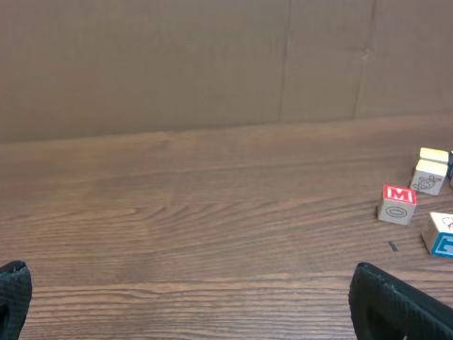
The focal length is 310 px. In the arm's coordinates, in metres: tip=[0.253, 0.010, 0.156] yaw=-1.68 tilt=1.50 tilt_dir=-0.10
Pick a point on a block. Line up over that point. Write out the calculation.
Block: at (448, 234)
Spot straight below the gripper: below the image
Offset right in the image ≈ 0.239 m
Offset up in the image ≈ 0.153 m
Image right, in the arm's axes = (cos(yaw), sin(yaw)) = (cos(-1.68), sin(-1.68)) = (-0.109, -0.994)
Image up, in the arm's axes = (-sin(yaw), cos(yaw)) = (0.994, -0.109)
Move = offset right * image right + offset up * image up = 0.239 * (-0.109, -0.994) + 0.153 * (0.994, -0.109) = (0.126, -0.254) m
Target = tip + move = (0.253, 0.010) + (0.126, -0.254) = (0.379, -0.244) m
Length of the move = sqrt(0.126^2 + (-0.254)^2) = 0.284 m
Lined up before moving (within 0.02 m)? 0.284 >= 0.02, so no
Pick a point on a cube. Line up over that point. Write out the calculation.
Cube: at (429, 170)
Spot straight below the gripper: below the image
Offset right in the image ≈ 0.291 m
Offset up in the image ≈ 0.260 m
Image right, in the arm's axes = (cos(yaw), sin(yaw)) = (cos(-1.68), sin(-1.68)) = (-0.109, -0.994)
Image up, in the arm's axes = (-sin(yaw), cos(yaw)) = (0.994, -0.109)
Move = offset right * image right + offset up * image up = 0.291 * (-0.109, -0.994) + 0.260 * (0.994, -0.109) = (0.227, -0.318) m
Target = tip + move = (0.253, 0.010) + (0.227, -0.318) = (0.480, -0.308) m
Length of the move = sqrt(0.227^2 + (-0.318)^2) = 0.391 m
Lined up before moving (within 0.02 m)? 0.391 >= 0.02, so no
